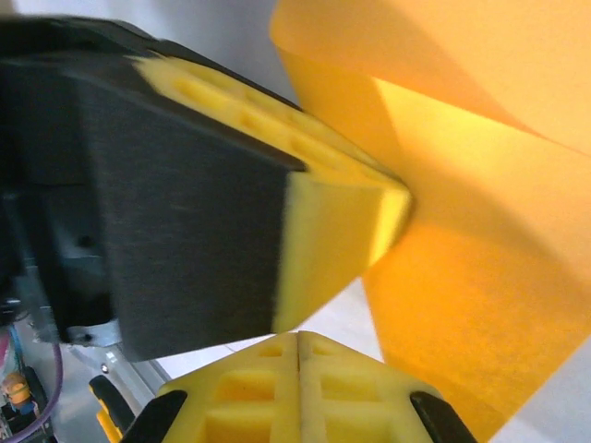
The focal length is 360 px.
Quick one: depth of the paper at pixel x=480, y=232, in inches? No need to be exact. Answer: ~3 in.
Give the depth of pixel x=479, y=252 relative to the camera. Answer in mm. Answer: ~78 mm.
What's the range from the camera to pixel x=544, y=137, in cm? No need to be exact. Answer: ~7 cm.
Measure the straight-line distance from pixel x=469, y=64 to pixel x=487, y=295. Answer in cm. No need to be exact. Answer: ~5 cm.
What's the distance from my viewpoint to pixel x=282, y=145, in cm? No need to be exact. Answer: ~7 cm.
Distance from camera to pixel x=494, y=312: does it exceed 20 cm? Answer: Nope.
